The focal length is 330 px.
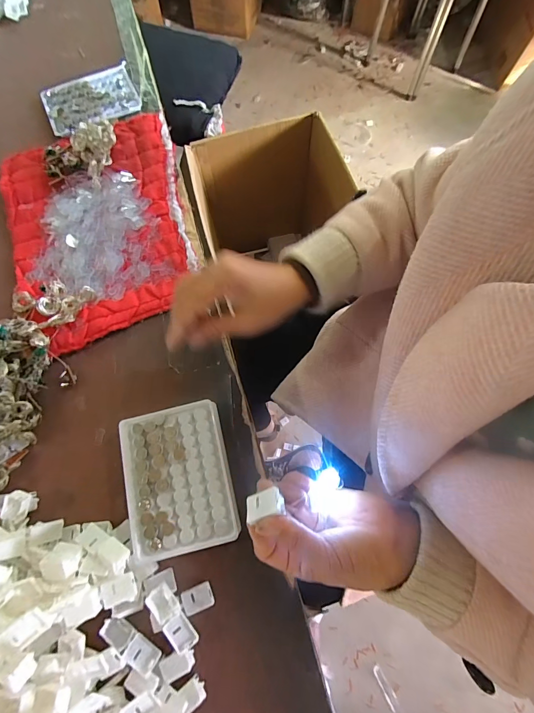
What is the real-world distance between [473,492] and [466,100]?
1806 millimetres

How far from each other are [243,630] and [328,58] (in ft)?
6.652

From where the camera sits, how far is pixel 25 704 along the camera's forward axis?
0.239 metres

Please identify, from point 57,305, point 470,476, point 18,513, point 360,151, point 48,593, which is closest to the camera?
point 470,476

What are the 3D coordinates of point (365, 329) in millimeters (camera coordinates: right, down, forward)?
(125, -34, 424)

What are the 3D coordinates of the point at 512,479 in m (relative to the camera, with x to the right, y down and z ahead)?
(0.143, 0.072, 0.194)

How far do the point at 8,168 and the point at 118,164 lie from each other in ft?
0.481

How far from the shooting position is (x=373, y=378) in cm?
41.4

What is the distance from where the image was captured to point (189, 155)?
73.7cm

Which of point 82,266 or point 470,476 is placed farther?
point 82,266

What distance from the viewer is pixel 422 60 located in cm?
144.0

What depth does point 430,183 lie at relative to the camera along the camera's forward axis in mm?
327

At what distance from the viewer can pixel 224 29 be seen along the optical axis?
157.0cm

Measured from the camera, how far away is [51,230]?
16.40 inches

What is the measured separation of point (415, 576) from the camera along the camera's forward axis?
0.239 metres

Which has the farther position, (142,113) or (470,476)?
(142,113)

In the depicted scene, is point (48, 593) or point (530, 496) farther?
point (48, 593)

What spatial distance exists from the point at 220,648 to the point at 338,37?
2.191m

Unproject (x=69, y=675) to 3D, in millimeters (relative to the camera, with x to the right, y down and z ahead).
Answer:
(-152, 246, 256)

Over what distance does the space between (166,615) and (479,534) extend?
26.2 centimetres

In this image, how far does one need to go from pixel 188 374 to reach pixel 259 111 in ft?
5.024

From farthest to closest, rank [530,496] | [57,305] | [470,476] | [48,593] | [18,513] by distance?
1. [57,305]
2. [18,513]
3. [48,593]
4. [470,476]
5. [530,496]

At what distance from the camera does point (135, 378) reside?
37.5cm
